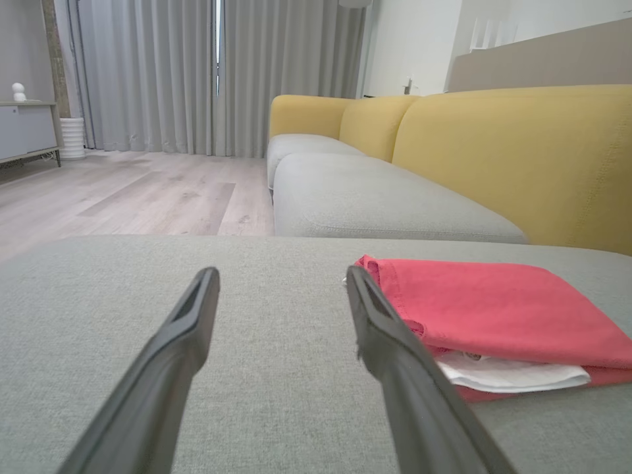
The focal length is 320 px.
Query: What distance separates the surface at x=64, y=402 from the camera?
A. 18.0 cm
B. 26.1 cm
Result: A.
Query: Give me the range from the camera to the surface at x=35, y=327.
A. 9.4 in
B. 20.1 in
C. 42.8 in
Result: A.
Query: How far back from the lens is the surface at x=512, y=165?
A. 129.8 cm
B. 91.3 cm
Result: B.
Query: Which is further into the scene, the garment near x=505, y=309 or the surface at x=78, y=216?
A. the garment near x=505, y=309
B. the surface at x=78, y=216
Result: B.
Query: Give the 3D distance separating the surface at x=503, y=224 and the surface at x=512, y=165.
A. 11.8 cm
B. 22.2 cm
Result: B.
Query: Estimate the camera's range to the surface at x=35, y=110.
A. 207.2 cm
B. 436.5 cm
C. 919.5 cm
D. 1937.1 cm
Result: A.
